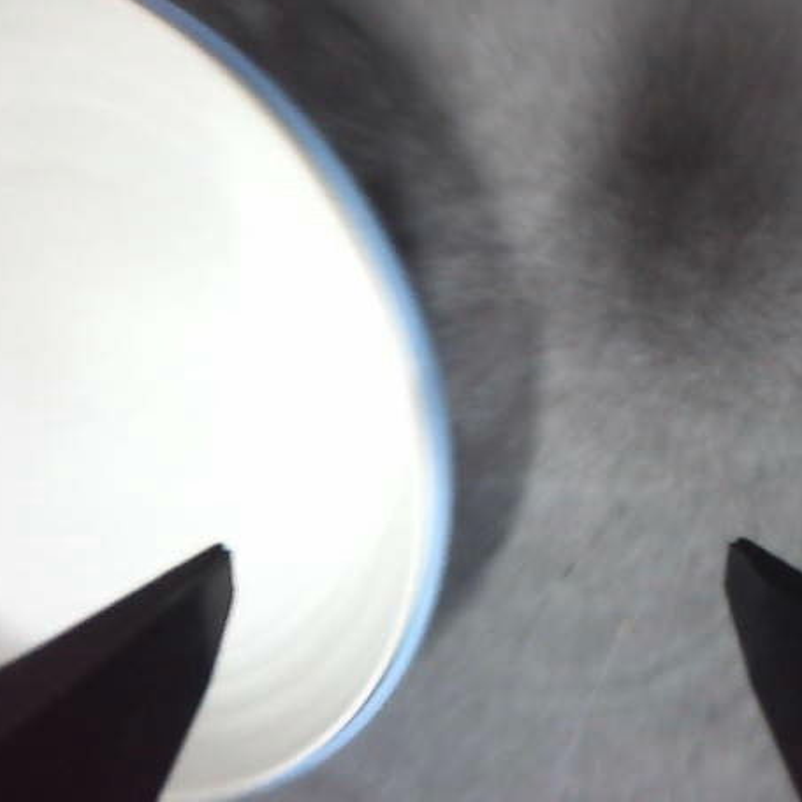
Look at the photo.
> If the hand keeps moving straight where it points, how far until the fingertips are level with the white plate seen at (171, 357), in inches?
About 2.8 inches
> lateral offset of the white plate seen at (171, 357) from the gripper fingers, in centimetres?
7.3 centimetres left
